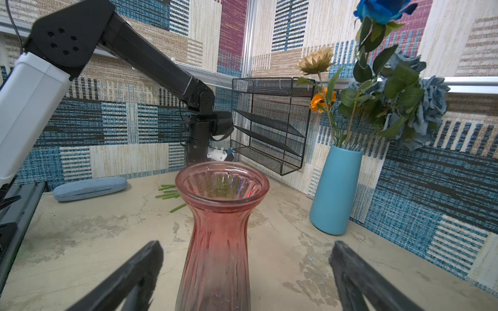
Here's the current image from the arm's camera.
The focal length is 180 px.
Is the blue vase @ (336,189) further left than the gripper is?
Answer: no
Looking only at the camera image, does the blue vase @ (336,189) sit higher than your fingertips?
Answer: yes
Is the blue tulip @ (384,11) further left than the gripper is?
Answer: no
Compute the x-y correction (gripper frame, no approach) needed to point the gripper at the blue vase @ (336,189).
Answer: 0.228 meters right, then 0.185 meters down
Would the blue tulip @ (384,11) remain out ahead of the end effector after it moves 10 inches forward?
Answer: no
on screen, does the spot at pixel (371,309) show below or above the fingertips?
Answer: below
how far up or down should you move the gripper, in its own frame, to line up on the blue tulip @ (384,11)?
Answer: 0.139 meters up
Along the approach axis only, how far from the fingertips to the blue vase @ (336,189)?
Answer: about 0.288 meters
